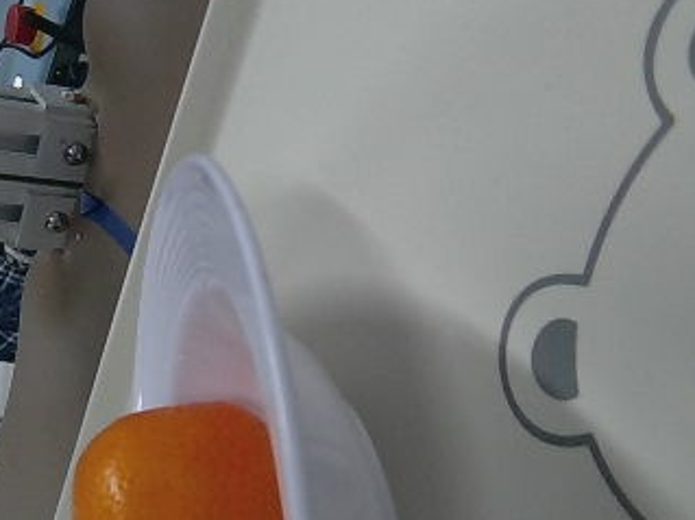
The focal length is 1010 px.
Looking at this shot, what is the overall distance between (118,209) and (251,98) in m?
0.102

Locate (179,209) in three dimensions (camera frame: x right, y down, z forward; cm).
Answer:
(-4.5, -1.3, 26.7)

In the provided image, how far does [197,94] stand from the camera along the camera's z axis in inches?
13.16

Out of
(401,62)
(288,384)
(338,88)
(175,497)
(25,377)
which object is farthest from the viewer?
(25,377)

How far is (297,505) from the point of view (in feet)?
0.508

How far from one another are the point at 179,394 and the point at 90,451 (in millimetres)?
81

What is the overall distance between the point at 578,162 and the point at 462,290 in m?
0.042

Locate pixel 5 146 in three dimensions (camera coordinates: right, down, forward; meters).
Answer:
(-0.141, -0.047, 0.405)

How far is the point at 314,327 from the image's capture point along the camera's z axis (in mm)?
286

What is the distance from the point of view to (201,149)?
34.1cm

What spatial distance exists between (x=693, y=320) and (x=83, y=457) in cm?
12.5

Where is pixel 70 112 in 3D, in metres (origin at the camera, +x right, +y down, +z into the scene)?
(-0.115, -0.062, 0.412)

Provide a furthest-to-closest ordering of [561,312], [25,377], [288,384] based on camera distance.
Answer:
[25,377], [561,312], [288,384]

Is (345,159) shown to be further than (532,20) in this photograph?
Yes

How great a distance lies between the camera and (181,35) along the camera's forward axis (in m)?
0.363

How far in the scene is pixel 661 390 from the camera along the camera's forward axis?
197mm

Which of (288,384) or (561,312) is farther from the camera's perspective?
(561,312)

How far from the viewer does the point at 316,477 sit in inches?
6.85

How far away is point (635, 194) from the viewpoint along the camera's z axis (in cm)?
20.5

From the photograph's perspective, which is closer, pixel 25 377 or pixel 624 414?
pixel 624 414

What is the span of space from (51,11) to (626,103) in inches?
22.53

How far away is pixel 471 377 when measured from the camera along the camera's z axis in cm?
23.6

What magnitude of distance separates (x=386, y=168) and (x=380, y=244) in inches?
0.78
